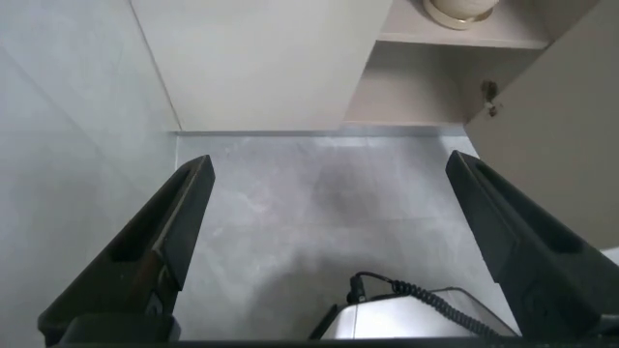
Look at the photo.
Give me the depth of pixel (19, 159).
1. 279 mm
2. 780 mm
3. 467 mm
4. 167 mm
1
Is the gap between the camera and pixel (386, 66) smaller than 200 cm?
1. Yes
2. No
1
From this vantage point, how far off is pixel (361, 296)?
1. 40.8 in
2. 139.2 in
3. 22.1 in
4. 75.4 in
3
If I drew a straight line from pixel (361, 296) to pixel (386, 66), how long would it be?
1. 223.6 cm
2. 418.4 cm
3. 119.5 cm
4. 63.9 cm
4
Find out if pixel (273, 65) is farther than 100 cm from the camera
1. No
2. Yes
1
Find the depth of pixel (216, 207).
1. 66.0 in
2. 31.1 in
2
